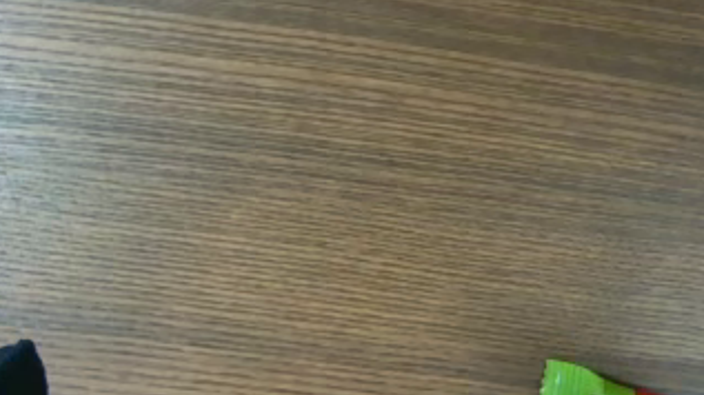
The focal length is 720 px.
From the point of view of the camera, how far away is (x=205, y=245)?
225 mm

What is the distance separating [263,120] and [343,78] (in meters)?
0.03

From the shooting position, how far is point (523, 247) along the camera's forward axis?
8.84 inches

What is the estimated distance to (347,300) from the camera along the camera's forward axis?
0.23 meters

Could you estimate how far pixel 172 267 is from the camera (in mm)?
225

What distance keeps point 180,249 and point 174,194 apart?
1.7cm

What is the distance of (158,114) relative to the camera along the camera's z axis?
22.5 cm

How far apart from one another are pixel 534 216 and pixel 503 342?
4.0 cm

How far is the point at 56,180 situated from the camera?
22.5 centimetres

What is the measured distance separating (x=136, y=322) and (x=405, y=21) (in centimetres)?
12.4

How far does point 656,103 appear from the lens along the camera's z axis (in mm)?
224

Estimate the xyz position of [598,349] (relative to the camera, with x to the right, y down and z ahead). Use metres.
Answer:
(0.076, 0.047, 0.225)

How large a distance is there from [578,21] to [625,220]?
65 mm

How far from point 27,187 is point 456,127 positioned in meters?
0.13

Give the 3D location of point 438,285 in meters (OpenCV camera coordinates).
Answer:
(0.027, 0.027, 0.225)

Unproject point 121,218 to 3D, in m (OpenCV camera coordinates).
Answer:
(-0.070, 0.006, 0.225)

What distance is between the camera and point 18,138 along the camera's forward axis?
0.23 meters

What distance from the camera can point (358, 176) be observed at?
0.23m
